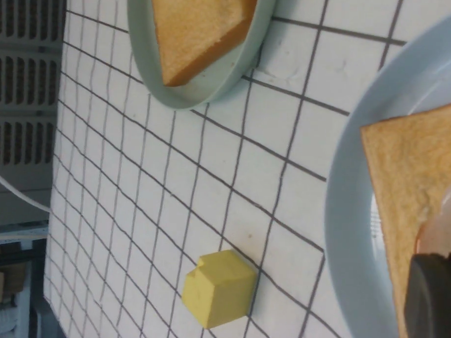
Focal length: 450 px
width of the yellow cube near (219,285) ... 50 mm
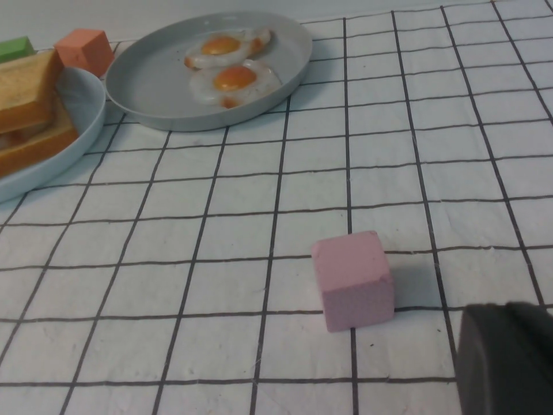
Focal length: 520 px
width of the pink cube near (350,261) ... 34 mm
